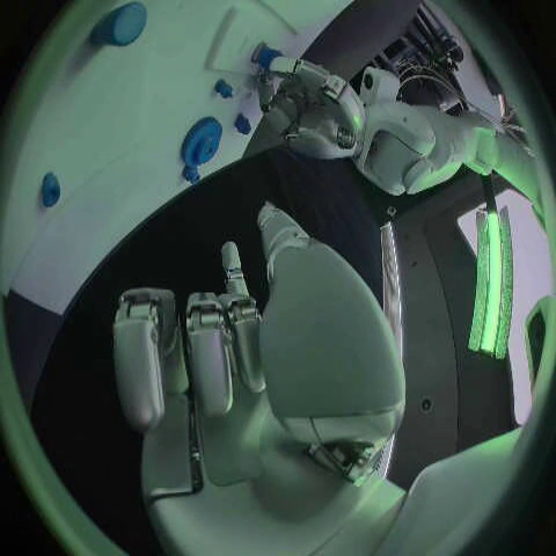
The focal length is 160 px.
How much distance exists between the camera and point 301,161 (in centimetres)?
120.6

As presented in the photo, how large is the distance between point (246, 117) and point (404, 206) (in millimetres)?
2810

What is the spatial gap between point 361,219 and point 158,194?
210.0 centimetres

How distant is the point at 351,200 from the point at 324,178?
0.54m

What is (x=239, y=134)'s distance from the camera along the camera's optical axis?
23.4cm

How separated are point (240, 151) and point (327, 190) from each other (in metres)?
1.31

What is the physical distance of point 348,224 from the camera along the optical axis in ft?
4.82

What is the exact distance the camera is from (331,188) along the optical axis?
1.44m

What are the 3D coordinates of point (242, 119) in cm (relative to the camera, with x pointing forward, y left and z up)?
(19.2, 4.9, 19.6)

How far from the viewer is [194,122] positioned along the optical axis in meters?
0.13

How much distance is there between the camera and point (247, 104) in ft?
0.59

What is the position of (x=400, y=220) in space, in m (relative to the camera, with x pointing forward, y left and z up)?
(1.922, -1.987, 0.722)

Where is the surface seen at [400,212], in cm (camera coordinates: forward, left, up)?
(195.7, -204.3, 84.8)

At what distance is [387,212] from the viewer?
6.745ft

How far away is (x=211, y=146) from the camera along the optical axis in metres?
0.17

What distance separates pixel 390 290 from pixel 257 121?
6.362 ft

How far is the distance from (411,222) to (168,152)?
9.022 ft

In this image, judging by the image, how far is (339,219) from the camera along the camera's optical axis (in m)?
1.38
